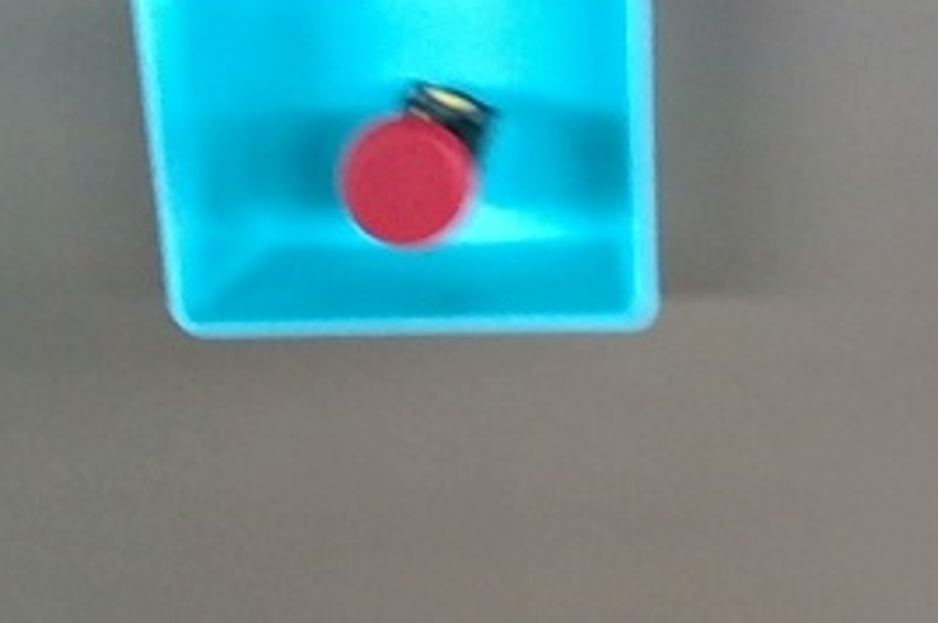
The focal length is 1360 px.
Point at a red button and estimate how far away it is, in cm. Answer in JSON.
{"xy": [411, 176], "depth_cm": 38.5}
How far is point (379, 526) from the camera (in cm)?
49.9
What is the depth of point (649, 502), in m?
0.49
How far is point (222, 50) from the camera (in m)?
0.43
